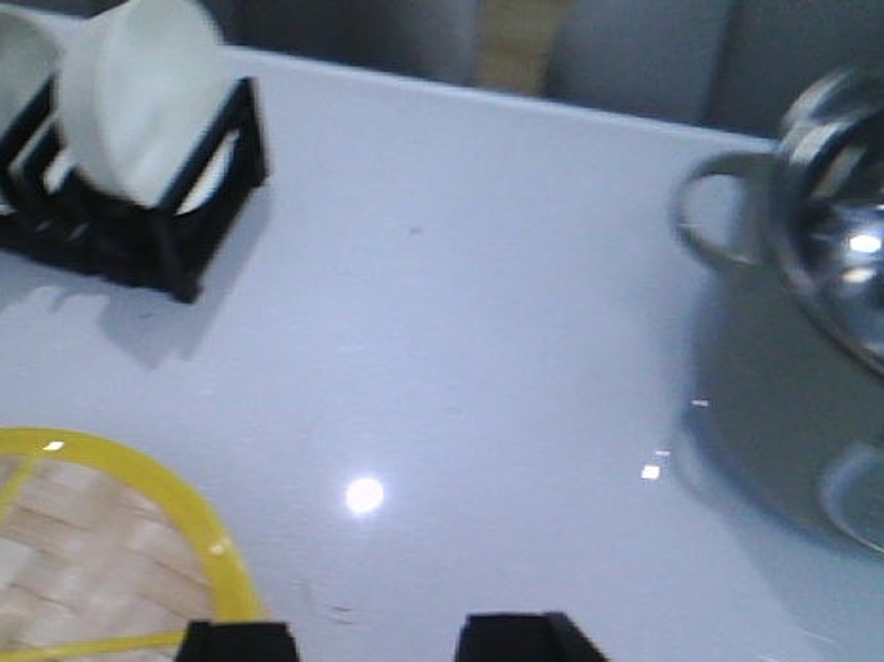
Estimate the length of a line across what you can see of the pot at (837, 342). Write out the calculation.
True size ~ 21.1 cm
Edge pixels: (825, 80), (825, 532)
Size in pixels = 532 - 80 = 452 px
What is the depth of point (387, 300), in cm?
58.1
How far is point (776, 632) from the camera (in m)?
0.46
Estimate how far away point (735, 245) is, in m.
0.44
